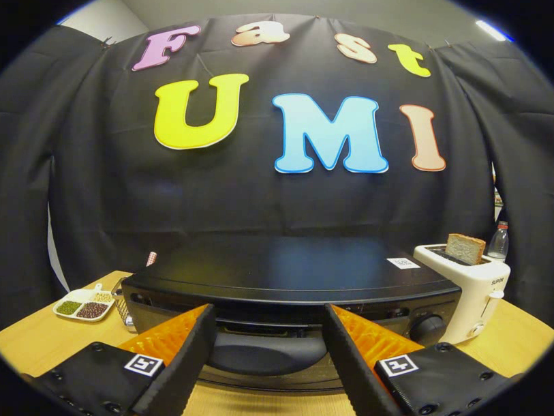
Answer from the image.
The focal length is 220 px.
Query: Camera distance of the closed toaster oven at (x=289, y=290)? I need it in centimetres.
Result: 15.5
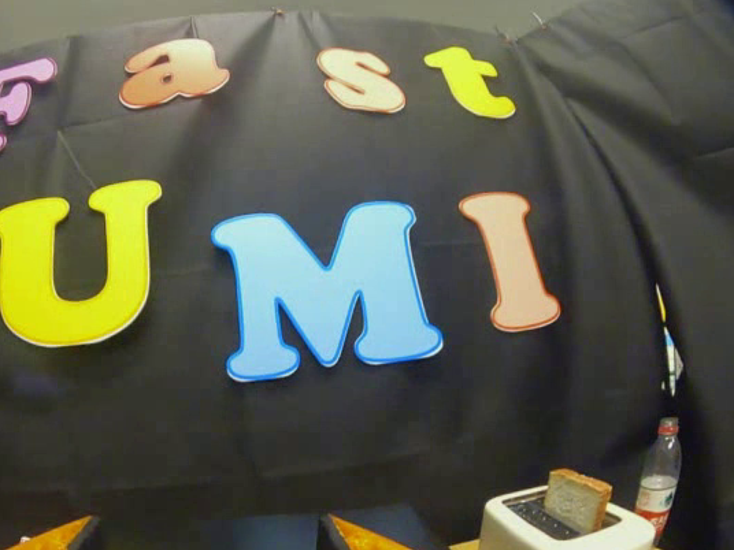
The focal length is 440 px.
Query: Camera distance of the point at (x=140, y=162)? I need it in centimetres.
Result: 67.2
